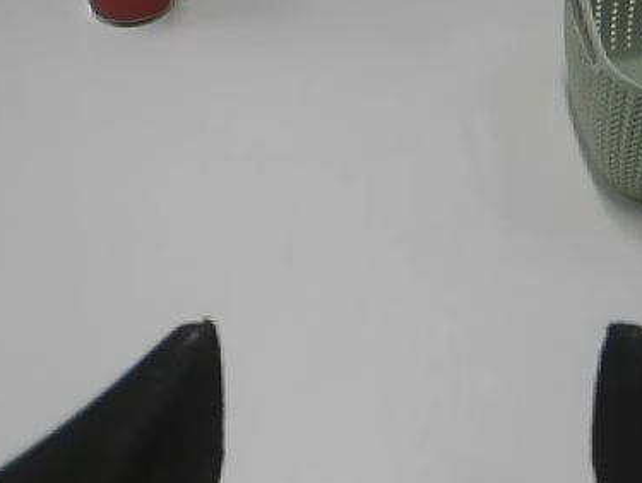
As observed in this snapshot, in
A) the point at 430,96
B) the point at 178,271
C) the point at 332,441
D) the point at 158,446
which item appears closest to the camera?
the point at 158,446

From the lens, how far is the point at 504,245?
44.3 cm

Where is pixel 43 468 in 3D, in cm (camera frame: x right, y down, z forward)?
(-2.6, 2.1, 8.5)

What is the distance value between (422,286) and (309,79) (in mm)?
171

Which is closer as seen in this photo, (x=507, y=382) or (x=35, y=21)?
(x=507, y=382)

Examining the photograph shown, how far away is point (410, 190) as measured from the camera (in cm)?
46.9

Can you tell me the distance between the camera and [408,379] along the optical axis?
39.5 cm

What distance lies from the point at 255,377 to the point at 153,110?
0.20 metres

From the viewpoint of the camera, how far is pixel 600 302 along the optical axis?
1.371 ft

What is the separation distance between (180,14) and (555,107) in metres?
0.26

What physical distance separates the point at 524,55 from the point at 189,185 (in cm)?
23.7

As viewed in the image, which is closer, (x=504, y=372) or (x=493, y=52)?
(x=504, y=372)

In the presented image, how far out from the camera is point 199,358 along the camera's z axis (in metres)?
0.11

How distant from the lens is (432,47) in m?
0.55

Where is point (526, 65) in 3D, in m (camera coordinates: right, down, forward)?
(0.134, -0.115, 0.534)

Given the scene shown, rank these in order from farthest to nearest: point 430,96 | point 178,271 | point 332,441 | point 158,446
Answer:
point 430,96 → point 178,271 → point 332,441 → point 158,446

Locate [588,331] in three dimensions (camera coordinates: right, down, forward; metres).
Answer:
(0.130, 0.044, 0.407)

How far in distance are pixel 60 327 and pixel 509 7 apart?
1.189 feet

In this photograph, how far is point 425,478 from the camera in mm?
365

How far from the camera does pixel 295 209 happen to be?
461 millimetres

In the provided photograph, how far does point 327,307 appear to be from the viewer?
421 mm

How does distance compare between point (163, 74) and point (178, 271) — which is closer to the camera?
point (178, 271)

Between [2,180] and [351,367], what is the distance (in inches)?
8.79
